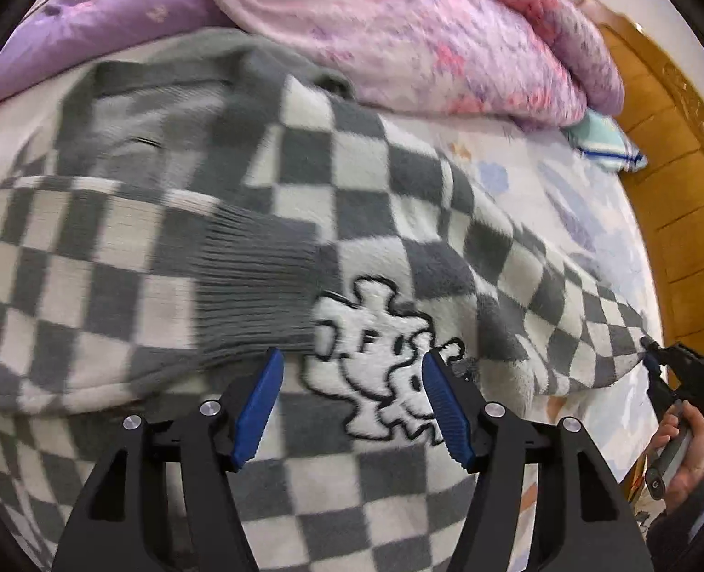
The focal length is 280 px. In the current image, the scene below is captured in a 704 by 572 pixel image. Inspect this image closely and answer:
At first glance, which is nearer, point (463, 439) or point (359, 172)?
point (463, 439)

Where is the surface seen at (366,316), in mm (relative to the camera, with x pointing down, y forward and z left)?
(17, 159, -8)

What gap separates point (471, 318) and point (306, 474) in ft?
0.453

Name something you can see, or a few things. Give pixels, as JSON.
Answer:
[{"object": "teal pillow", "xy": [605, 138]}, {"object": "grey-and-white checkered sweater", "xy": [362, 180]}, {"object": "blue-patterned sheet", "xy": [559, 207]}, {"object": "wooden headboard", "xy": [674, 180]}]

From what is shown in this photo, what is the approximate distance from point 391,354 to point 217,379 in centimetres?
9.6

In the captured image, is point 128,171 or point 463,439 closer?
point 463,439

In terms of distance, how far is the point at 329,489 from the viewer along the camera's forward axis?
124 mm

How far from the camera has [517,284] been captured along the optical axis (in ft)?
0.658

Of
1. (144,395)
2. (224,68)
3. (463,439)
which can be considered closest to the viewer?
(463,439)

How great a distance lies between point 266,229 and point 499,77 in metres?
0.374

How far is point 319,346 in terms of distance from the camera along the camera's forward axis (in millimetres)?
147

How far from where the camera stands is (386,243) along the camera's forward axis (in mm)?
172

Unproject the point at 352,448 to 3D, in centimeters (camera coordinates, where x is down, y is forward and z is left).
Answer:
(8.7, 13.5, 0.0)

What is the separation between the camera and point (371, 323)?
15.9 centimetres

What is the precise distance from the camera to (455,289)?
173 millimetres

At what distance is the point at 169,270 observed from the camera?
4.90 inches

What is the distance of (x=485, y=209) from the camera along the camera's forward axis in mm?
203

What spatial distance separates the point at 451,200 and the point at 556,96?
36.8 centimetres
